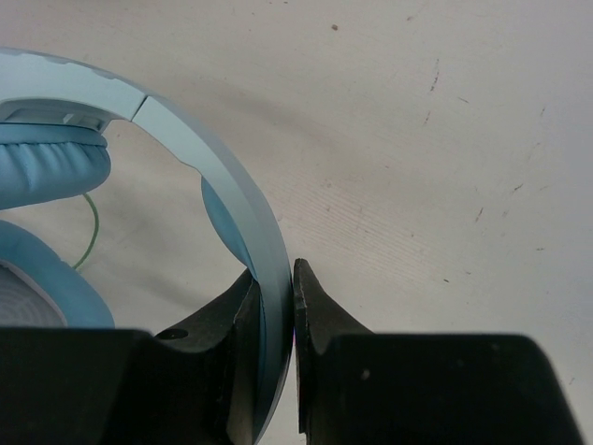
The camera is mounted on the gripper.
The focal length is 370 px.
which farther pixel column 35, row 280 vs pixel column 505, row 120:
pixel column 505, row 120
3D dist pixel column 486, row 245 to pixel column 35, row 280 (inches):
14
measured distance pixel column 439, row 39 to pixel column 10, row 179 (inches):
15
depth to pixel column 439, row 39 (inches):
14
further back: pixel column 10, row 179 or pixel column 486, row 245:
pixel column 486, row 245
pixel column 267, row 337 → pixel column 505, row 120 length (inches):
13
